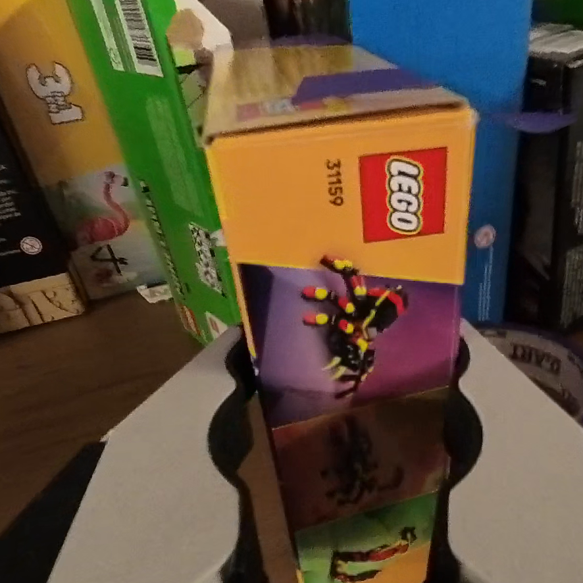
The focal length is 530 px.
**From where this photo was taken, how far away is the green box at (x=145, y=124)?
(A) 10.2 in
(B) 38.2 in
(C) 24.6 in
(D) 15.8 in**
A

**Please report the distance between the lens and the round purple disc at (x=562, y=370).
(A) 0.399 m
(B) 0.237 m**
B

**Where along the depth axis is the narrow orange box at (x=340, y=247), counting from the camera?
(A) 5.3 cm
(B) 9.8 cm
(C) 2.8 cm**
B

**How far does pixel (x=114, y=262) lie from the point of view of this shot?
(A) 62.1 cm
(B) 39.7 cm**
B

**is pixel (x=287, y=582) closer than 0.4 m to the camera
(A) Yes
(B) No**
A

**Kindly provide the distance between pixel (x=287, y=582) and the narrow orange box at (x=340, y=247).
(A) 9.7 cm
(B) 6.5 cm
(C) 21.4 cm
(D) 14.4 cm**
D

